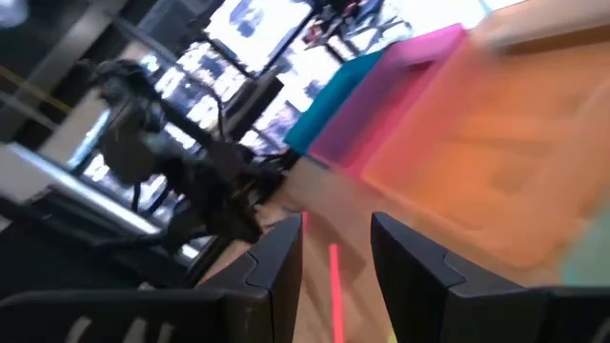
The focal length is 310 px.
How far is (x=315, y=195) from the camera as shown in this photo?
575 millimetres

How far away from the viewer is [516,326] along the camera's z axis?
0.135 feet

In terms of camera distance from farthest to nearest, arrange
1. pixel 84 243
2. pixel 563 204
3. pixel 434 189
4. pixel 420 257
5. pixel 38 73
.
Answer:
pixel 38 73
pixel 84 243
pixel 434 189
pixel 563 204
pixel 420 257

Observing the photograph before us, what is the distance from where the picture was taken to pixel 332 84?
76.7 cm

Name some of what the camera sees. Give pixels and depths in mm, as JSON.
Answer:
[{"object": "pink pencil", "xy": [335, 279], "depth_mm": 382}]

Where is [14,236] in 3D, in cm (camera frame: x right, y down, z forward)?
(-64.6, 14.0, 66.3)

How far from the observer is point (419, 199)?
358mm

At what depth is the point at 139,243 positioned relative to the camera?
0.703 metres

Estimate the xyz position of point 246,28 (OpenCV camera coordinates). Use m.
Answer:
(-0.744, -1.651, 3.499)

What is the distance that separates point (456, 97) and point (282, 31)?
11.681ft

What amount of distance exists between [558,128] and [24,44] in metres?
4.196

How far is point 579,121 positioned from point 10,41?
425.4 centimetres

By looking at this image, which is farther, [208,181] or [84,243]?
[84,243]

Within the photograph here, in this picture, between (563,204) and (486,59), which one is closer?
(563,204)

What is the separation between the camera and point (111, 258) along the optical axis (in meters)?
0.698

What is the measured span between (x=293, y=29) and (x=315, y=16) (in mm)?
857

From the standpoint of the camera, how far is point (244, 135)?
1.182 m

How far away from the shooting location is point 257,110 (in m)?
1.189
